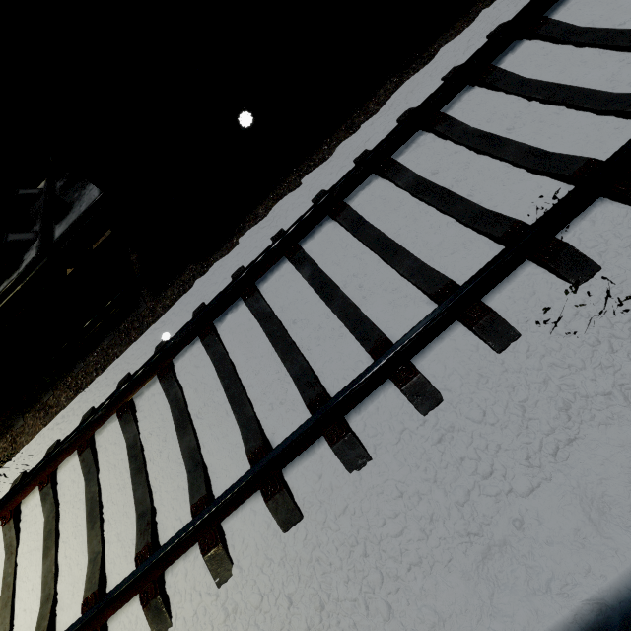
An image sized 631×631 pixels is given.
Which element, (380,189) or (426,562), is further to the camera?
(380,189)

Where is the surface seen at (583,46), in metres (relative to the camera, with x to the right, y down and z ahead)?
(2.83, -2.84, 3.34)

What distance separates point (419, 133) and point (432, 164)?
1.97 ft

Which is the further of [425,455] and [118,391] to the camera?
[118,391]

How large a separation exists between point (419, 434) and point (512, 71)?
13.7 feet

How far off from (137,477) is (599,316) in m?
4.71

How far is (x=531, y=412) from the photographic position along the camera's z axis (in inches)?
89.5

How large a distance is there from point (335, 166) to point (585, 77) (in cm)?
280

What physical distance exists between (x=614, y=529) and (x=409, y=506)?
1.19m

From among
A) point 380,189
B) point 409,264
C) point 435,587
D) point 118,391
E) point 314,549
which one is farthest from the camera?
point 118,391

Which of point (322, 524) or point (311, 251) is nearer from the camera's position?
point (322, 524)

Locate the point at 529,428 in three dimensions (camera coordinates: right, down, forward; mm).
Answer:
(1528, 804, 2248)

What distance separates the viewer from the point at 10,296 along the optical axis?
4.36 m

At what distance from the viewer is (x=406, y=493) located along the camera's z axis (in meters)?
2.38

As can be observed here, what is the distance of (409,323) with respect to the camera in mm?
2914

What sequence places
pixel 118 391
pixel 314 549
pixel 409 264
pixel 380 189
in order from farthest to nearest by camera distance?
pixel 118 391
pixel 380 189
pixel 409 264
pixel 314 549

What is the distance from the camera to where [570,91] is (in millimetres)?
3135

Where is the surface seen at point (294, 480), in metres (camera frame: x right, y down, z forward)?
(-0.19, 1.45, 2.77)

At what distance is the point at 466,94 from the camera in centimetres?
380

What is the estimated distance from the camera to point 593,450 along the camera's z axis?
2.09 metres

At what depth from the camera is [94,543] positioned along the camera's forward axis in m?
3.52

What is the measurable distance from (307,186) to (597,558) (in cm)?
472

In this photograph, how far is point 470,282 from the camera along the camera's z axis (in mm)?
2525
